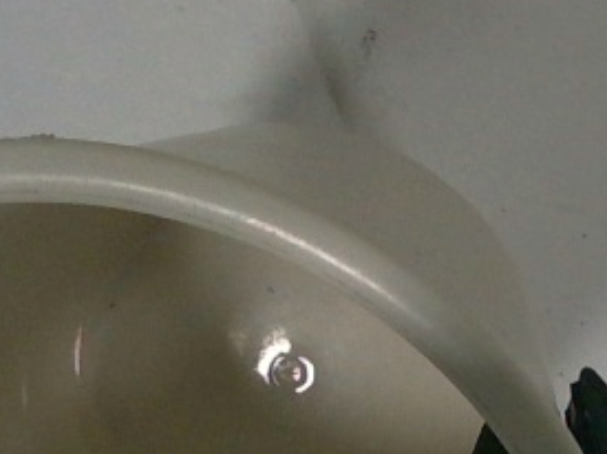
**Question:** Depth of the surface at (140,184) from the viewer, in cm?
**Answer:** Maybe 6.7 cm.

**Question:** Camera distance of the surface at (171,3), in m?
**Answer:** The depth is 0.203 m.

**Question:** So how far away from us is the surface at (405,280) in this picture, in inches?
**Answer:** That's 2.6 in.

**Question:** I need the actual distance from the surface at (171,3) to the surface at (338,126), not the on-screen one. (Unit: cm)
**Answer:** 4.8 cm

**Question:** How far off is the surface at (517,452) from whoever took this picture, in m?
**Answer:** 0.070 m from the camera.

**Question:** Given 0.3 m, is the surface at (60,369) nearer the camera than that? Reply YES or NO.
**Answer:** YES

